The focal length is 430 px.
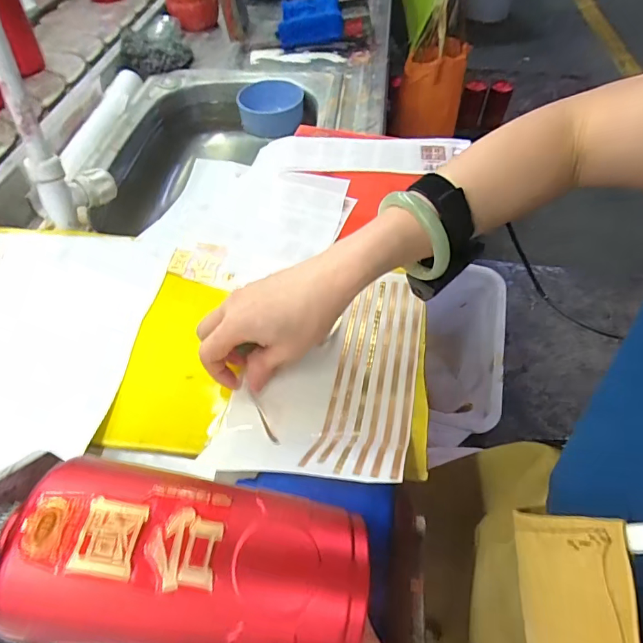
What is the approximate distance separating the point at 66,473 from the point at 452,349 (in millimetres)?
1036

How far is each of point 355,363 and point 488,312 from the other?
0.79m

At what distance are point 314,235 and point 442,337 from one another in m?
0.73

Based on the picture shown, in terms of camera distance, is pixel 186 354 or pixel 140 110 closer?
pixel 186 354

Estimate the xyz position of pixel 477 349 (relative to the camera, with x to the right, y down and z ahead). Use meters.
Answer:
(0.408, 0.073, 1.131)

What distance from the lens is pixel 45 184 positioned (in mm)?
475

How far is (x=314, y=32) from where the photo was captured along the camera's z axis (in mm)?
833

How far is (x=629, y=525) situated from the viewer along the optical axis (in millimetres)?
157

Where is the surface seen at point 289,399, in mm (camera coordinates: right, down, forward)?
(-28, 68, 380)

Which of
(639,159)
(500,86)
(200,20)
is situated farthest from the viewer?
(500,86)

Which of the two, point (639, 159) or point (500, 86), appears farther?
point (500, 86)

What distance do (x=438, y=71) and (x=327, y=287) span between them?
90.3 cm

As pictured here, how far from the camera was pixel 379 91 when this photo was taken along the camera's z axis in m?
0.71

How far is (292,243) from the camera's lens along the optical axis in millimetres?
489

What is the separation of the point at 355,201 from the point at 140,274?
0.27 m

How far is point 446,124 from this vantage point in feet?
3.69

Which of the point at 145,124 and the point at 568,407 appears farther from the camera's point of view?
the point at 568,407

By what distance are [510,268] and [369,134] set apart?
854 millimetres

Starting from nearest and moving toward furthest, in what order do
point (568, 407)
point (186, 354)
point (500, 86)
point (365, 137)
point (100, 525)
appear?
point (100, 525)
point (186, 354)
point (365, 137)
point (568, 407)
point (500, 86)

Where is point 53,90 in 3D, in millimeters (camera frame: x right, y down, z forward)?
(-433, -373, 699)

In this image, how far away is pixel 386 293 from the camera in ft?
1.44

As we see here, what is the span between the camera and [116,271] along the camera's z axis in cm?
50.6

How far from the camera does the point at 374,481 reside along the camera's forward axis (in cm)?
27.9
